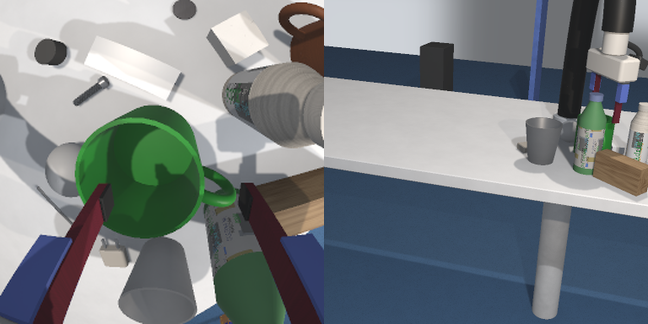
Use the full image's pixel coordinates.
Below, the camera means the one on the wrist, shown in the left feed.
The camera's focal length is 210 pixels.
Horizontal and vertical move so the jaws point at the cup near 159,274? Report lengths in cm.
1.7cm to the left, then 11.0cm down

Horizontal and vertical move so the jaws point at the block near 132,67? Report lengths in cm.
4.0cm to the left, then 8.0cm up

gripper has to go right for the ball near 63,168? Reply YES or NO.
NO

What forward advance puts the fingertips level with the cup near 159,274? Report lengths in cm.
approximately 2.7cm

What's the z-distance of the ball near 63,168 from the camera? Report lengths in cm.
approximately 17.7cm

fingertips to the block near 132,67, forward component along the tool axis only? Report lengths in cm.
approximately 8.9cm

